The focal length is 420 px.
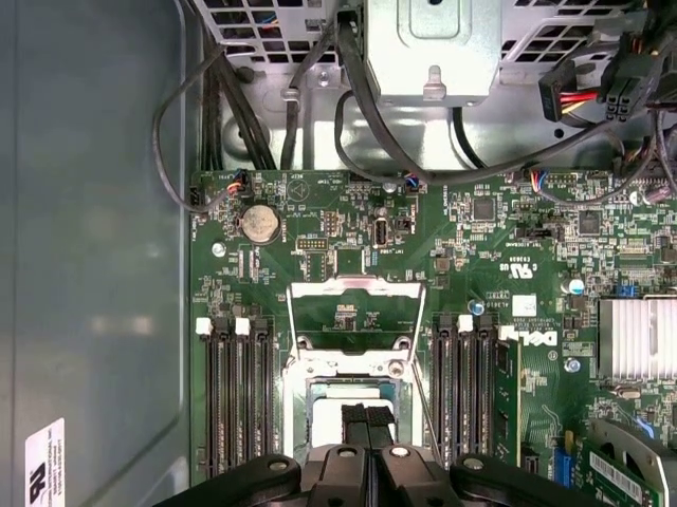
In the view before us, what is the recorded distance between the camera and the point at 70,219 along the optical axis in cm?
13.6

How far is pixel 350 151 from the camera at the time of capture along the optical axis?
246 mm

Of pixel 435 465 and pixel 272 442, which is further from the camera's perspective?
pixel 272 442

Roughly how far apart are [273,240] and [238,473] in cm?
14.6

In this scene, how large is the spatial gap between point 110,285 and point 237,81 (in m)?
0.141

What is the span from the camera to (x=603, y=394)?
8.98 inches

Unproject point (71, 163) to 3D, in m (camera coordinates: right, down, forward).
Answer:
(-0.088, -0.032, 0.137)

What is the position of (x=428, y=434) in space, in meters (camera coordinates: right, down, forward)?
(0.050, 0.096, 0.228)

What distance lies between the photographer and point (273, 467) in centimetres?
10.3

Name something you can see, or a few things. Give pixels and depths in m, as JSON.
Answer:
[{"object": "cpu cover", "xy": [353, 286], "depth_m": 0.225}]

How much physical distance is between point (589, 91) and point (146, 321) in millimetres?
224

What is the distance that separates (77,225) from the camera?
140mm

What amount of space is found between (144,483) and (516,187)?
0.236 m

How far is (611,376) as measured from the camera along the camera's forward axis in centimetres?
21.7

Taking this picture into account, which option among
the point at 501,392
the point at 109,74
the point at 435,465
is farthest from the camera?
the point at 501,392

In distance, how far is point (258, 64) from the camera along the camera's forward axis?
23.9cm

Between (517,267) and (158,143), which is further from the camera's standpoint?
(517,267)

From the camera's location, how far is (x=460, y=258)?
0.230m
